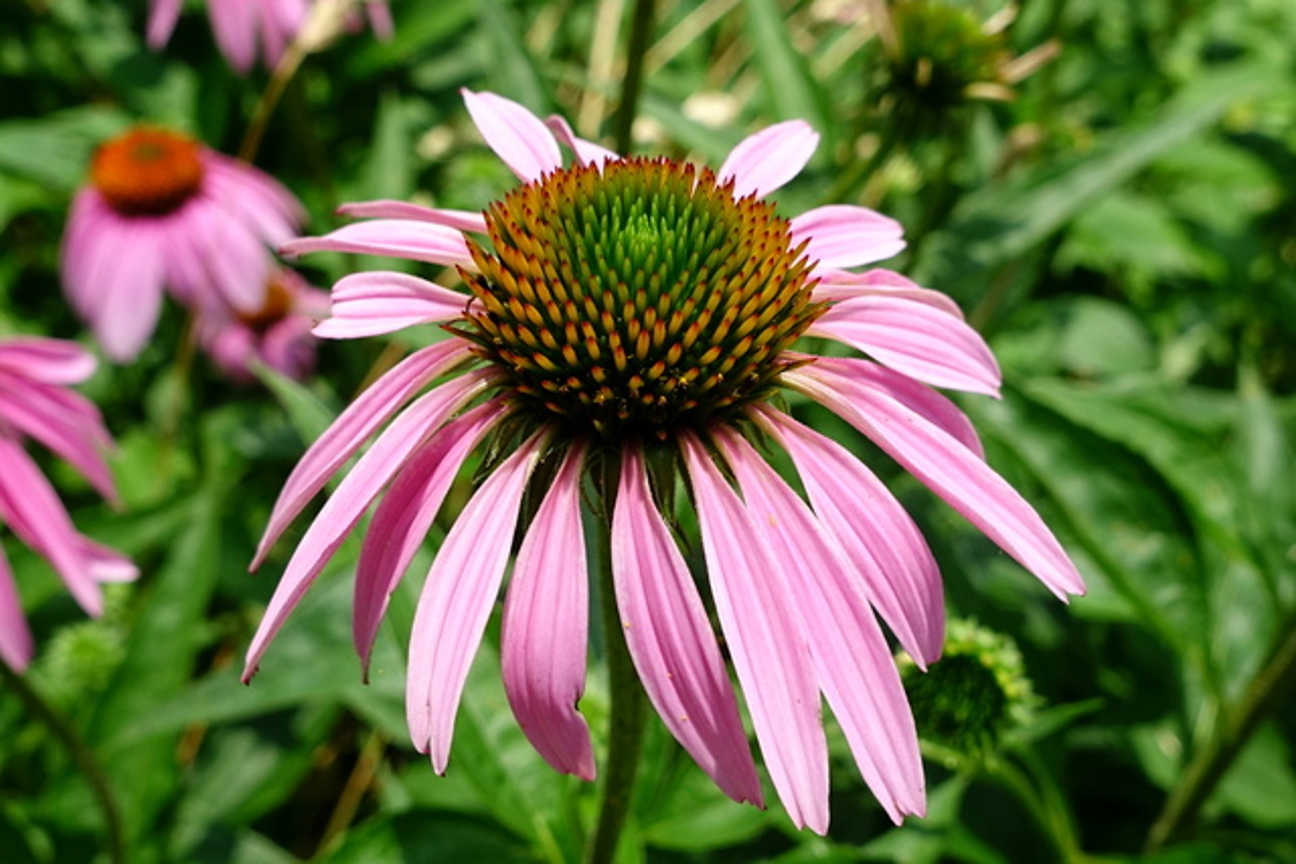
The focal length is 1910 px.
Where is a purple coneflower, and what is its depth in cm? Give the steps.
Pixel: (659, 427)
Opposite edges: (300, 239), (938, 628)
Apparent span = sqrt((938 - 300)**2 + (628 - 239)**2) = 747 px
Real span ~ 8.7 cm
Distance from the camera = focal length * real span / apparent span = 1910 * 8.7 / 747 = 22.2 cm
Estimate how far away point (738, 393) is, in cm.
22.9
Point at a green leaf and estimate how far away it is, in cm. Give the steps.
Pixel: (1092, 173)
Opposite edges: (958, 245), (1270, 67)
Apparent span = sqrt((1270 - 958)**2 + (245 - 67)**2) = 359 px
Real span ~ 6.1 cm
Distance from the camera = focal length * real span / apparent span = 1910 * 6.1 / 359 = 32.5 cm
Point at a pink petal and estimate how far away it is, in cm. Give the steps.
Pixel: (837, 632)
Opposite edges: (727, 429), (918, 814)
Apparent span = sqrt((918 - 727)**2 + (814 - 429)**2) = 430 px
Real span ~ 4.7 cm
Distance from the camera = focal length * real span / apparent span = 1910 * 4.7 / 430 = 20.9 cm
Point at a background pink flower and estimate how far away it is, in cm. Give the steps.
Pixel: (169, 235)
Opposite edges: (63, 286), (276, 183)
Apparent span = sqrt((276 - 63)**2 + (286 - 183)**2) = 237 px
Real span ~ 5.3 cm
Distance from the camera = focal length * real span / apparent span = 1910 * 5.3 / 237 = 42.7 cm
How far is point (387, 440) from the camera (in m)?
0.221
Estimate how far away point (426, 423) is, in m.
0.222
